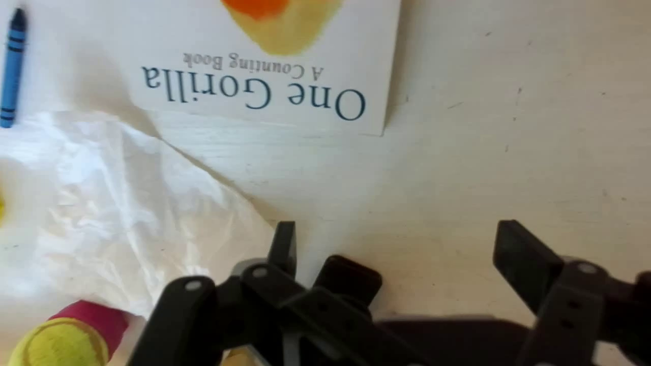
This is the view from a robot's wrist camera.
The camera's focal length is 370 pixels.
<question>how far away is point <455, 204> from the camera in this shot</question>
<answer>25.4 centimeters</answer>
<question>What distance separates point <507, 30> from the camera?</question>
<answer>20.5 centimeters</answer>
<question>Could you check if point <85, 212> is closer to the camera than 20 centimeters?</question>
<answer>No</answer>
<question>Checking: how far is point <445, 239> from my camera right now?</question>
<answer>26.8 centimeters</answer>
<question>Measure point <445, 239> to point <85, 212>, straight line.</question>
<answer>26.5 centimeters</answer>
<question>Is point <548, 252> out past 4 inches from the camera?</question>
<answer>Yes</answer>
